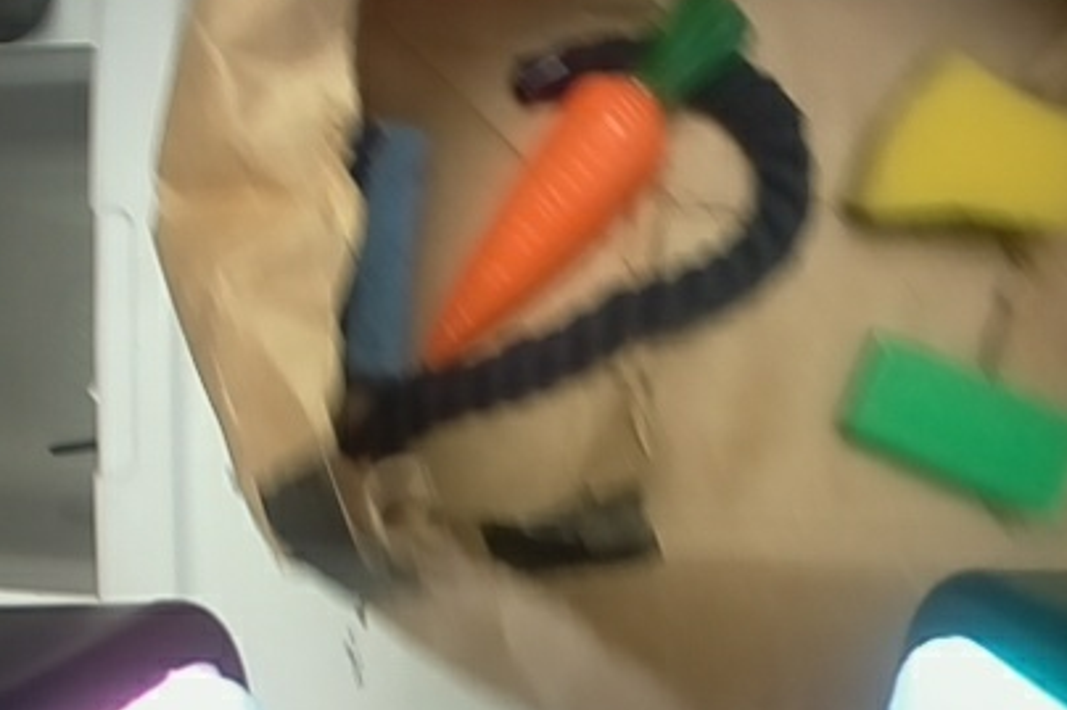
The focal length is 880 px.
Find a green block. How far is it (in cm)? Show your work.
Position in the image: (960, 423)
Opposite edges: (938, 483), (988, 375)
Span in the image = √((988 - 938)² + (483 - 375)²) = 119 px
Actual span ≈ 3.2 cm
Distance from the camera = focal length × actual span / span in the image = 880 × 3.2 / 119 = 23.7 cm
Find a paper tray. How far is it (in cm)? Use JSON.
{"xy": [239, 157], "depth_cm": 15.4}
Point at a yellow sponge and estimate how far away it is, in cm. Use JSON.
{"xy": [986, 154], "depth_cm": 21.3}
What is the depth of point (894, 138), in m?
0.219
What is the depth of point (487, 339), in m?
0.251
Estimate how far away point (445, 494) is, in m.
0.256
